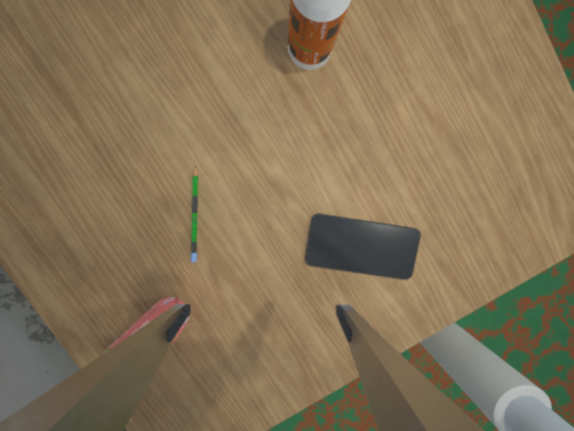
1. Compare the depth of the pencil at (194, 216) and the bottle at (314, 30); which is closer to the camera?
The bottle is nearer the lens.
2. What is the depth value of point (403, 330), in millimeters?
The depth is 392 mm.
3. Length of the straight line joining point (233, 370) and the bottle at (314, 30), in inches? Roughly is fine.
About 18 in apart.
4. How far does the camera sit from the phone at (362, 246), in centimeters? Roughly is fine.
37 cm, roughly.
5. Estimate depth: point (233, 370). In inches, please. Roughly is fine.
Depth: 15 in.
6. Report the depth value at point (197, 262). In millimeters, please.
373 mm from the camera.
